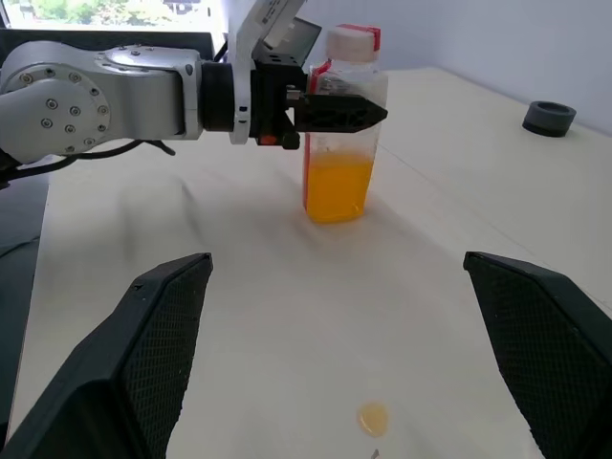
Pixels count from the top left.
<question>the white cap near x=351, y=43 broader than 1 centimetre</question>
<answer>yep</answer>
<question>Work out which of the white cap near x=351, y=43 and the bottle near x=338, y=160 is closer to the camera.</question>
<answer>the white cap</answer>
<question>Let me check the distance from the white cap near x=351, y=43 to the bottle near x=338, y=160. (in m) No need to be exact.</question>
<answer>around 0.09 metres</answer>
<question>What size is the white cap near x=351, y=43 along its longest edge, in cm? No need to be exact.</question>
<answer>around 4 centimetres</answer>
